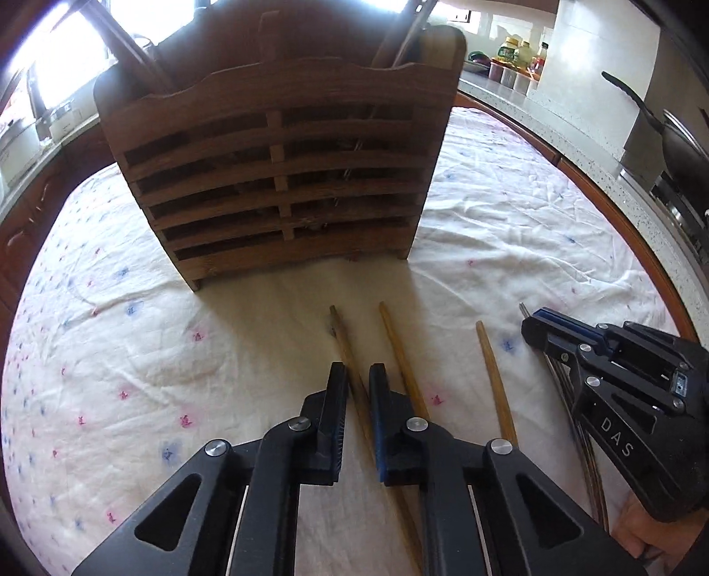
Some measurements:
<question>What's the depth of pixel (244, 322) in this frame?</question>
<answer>about 13.6 centimeters</answer>
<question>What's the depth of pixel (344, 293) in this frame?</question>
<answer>about 15.1 centimeters</answer>
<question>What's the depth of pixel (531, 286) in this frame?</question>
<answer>about 16.7 centimeters</answer>
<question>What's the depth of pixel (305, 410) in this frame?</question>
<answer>about 9.2 centimeters</answer>
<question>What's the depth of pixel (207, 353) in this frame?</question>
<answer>about 12.4 centimeters</answer>
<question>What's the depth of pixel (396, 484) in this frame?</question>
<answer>about 6.6 centimeters</answer>
